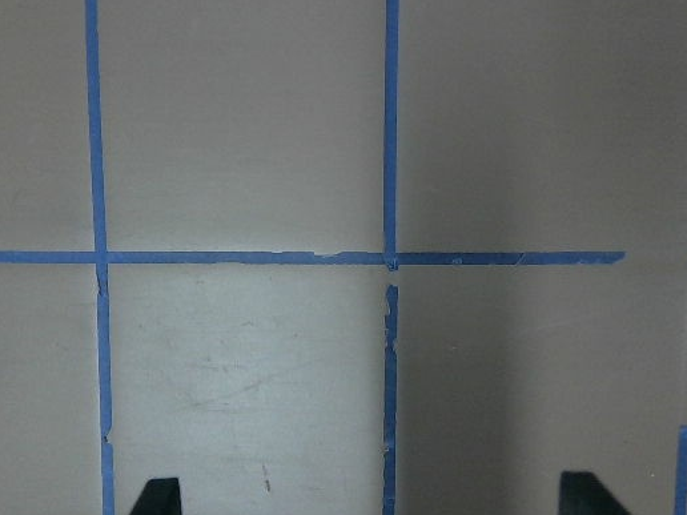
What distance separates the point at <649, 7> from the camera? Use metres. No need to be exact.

It's roughly 0.48 m from the lens.

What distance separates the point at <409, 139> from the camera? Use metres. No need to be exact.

It's roughly 0.49 m from the lens.

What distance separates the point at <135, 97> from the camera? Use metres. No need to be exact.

It's roughly 0.49 m from the lens.

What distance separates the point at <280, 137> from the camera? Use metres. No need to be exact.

It's roughly 0.50 m from the lens.

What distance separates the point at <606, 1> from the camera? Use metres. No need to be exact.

It's roughly 0.48 m from the lens.

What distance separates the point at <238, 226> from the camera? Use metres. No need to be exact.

It's roughly 0.50 m from the lens.

